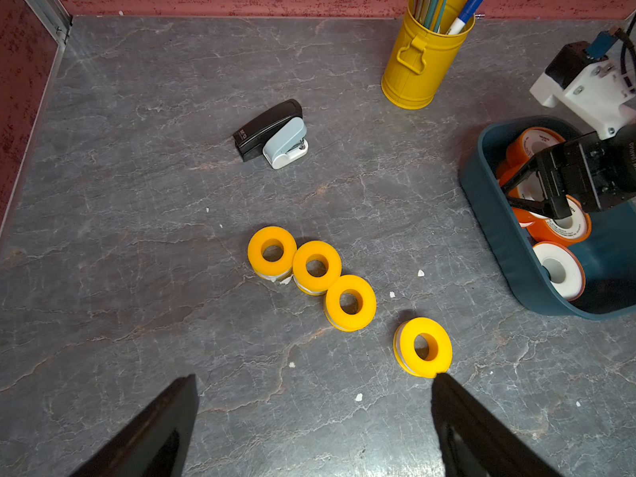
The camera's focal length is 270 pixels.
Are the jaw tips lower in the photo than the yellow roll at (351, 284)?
Yes.
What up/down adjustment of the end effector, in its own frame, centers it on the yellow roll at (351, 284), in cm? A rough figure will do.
The gripper's vertical error to the yellow roll at (351, 284), expressed in its own frame, is 10 cm down.
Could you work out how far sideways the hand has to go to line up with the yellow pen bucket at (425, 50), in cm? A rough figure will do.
Looks like 15 cm to the right.
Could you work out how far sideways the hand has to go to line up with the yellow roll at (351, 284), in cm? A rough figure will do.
Looks like 5 cm to the right.
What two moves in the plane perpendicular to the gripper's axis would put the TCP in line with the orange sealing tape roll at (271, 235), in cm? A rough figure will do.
The gripper should go 5 cm to the left and 6 cm down.
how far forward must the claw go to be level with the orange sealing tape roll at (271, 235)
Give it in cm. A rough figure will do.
23 cm in the pointing direction.
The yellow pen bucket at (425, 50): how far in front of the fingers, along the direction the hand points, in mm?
358 mm more.
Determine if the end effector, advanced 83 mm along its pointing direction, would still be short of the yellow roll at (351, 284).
yes
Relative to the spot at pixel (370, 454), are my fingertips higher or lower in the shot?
In the shot, the fingertips appear higher than the spot at pixel (370, 454).
